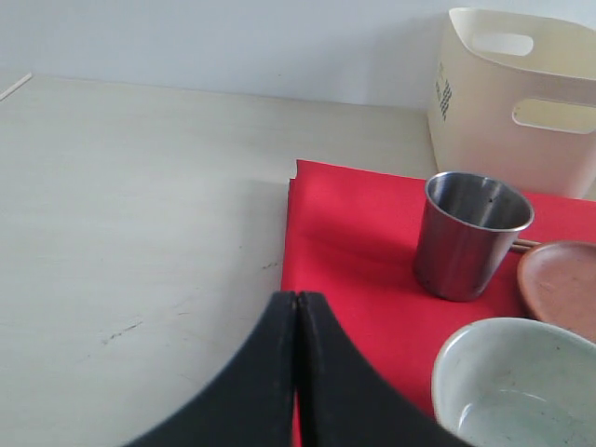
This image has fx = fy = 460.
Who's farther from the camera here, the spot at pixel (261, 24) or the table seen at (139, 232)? The spot at pixel (261, 24), by depth.
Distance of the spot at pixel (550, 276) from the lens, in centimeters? It's about 38.7 cm away.
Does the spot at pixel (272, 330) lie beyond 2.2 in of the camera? yes
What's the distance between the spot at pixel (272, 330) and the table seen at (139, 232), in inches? ~13.4 in
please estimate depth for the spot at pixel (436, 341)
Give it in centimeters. Close to 33.2 cm.
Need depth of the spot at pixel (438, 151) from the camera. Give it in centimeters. It's roughly 54.2 cm from the lens.
